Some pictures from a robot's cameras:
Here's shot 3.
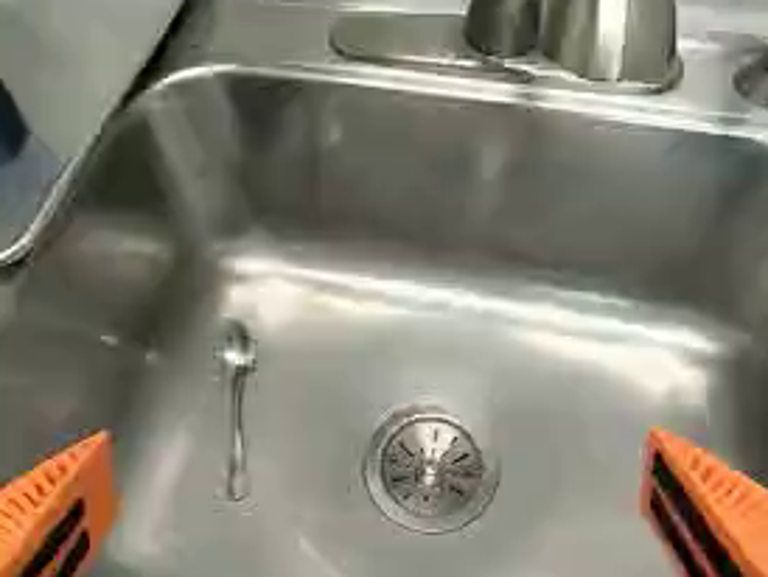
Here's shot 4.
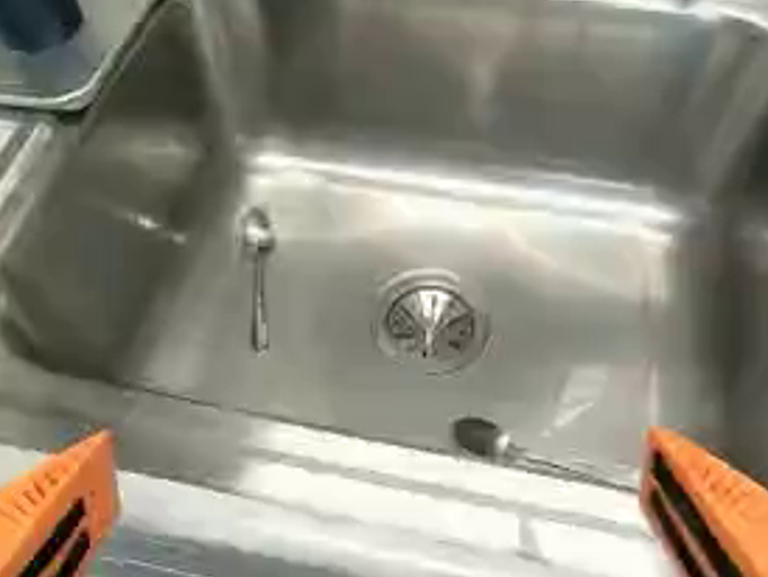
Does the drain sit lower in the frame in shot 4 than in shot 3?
no
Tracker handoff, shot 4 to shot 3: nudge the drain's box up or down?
down
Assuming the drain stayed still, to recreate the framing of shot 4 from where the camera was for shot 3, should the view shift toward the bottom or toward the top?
toward the bottom
